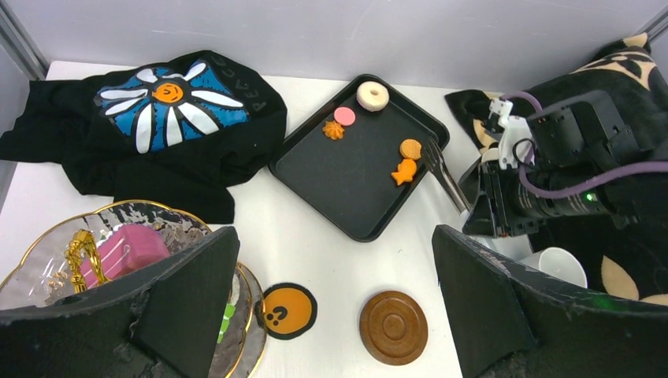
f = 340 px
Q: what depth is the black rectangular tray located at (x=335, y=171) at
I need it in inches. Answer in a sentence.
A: The camera sees the black rectangular tray located at (x=335, y=171) at a depth of 25.1 in.
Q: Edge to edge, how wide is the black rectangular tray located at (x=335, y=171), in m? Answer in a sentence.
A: Width-wise, the black rectangular tray located at (x=335, y=171) comes in at 0.240 m.
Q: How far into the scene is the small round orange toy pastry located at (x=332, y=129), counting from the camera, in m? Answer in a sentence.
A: The distance from the camera to the small round orange toy pastry located at (x=332, y=129) is 0.672 m.
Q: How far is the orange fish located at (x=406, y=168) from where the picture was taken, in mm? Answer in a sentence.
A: From the lens, the orange fish located at (x=406, y=168) is about 665 mm away.
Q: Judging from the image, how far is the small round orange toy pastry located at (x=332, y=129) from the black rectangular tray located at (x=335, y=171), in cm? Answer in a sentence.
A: distance from the small round orange toy pastry located at (x=332, y=129) to the black rectangular tray located at (x=335, y=171) is roughly 9.1 cm
